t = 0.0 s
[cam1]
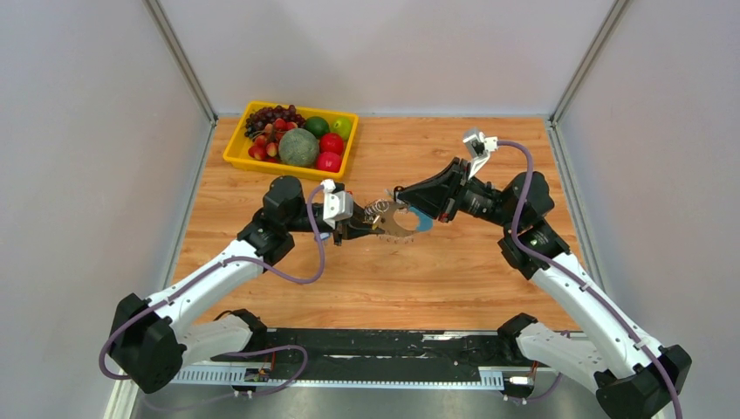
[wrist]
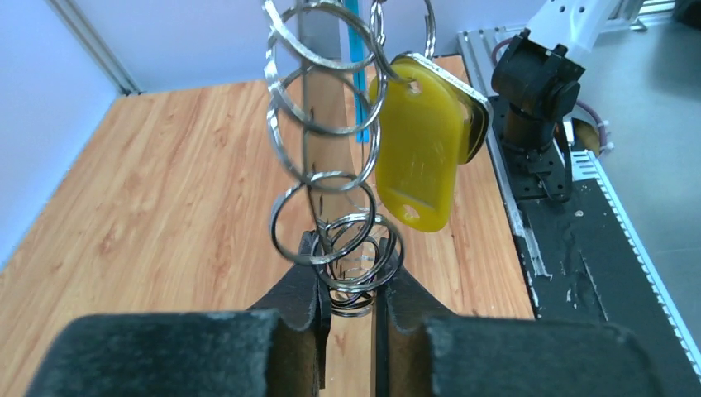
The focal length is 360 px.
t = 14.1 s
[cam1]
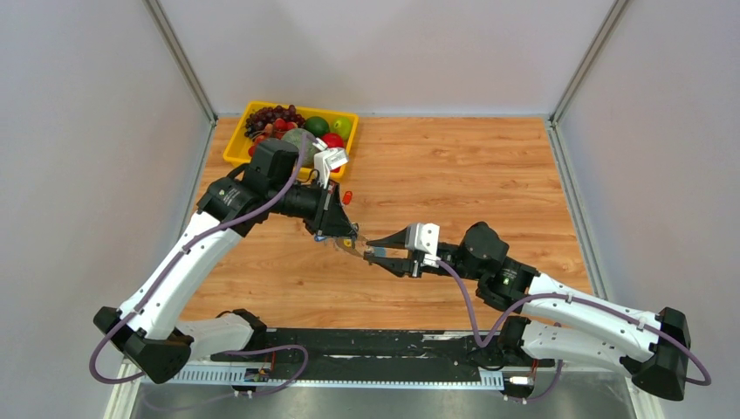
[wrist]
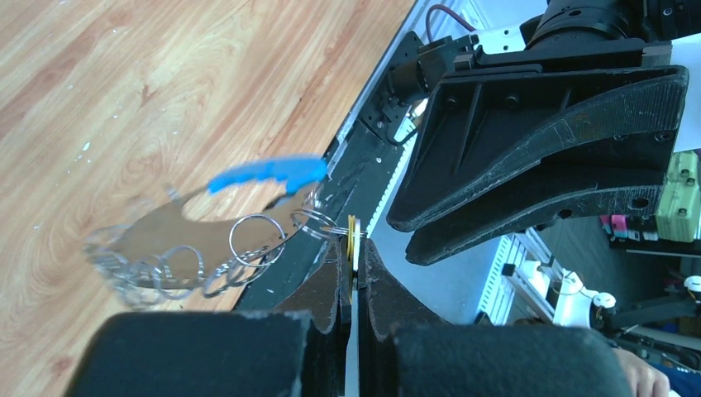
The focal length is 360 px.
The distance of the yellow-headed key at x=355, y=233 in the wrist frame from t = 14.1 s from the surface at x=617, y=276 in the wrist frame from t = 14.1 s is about five hundred five centimetres.
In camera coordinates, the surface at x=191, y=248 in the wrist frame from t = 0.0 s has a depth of forty-eight centimetres.
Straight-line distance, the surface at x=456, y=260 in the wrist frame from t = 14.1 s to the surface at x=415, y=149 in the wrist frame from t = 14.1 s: fifty-five centimetres.
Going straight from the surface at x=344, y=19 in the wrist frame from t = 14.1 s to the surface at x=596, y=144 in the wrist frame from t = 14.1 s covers forty-five centimetres.
